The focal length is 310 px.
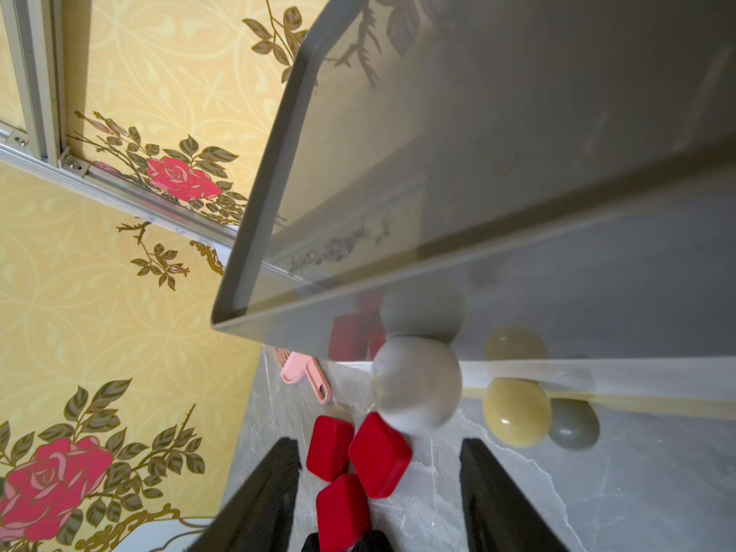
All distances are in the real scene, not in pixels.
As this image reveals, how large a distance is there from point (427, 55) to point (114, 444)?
68.5cm

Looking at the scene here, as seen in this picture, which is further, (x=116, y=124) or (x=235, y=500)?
(x=116, y=124)

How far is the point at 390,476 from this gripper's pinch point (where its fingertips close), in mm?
230

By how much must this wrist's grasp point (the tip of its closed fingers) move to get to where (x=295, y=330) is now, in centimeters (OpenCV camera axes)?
(-3.0, -3.1, 2.6)

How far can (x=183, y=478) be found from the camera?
1.869 feet

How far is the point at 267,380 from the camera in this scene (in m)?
0.565

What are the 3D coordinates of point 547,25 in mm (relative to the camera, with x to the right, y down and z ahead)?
(36, -47, 62)

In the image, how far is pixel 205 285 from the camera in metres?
0.653

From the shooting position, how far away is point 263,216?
172 millimetres

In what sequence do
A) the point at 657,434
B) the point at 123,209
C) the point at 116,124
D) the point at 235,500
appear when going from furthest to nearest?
the point at 123,209
the point at 116,124
the point at 657,434
the point at 235,500

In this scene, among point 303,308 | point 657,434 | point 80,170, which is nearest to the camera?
point 303,308

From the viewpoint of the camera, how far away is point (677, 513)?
161 mm

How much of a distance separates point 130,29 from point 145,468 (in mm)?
600

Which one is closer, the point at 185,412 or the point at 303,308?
the point at 303,308

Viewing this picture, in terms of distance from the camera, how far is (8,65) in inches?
15.13

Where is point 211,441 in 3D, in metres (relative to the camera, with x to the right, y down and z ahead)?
(-0.304, 0.302, 0.609)

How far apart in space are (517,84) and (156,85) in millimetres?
460

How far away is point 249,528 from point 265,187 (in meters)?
0.159

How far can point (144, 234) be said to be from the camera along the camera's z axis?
0.595m

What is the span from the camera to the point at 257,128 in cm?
41.1

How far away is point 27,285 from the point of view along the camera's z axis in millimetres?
482

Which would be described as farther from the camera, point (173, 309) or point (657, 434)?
point (173, 309)

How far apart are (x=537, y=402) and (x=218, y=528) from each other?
13.3 centimetres

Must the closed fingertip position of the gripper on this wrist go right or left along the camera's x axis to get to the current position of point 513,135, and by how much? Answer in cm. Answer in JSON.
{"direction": "right", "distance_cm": 2.5}

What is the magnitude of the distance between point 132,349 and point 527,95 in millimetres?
683

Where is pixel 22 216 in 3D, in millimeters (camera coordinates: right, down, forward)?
(-535, -85, 491)

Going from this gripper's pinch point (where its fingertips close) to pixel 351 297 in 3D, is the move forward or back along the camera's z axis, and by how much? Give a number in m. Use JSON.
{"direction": "back", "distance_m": 0.018}
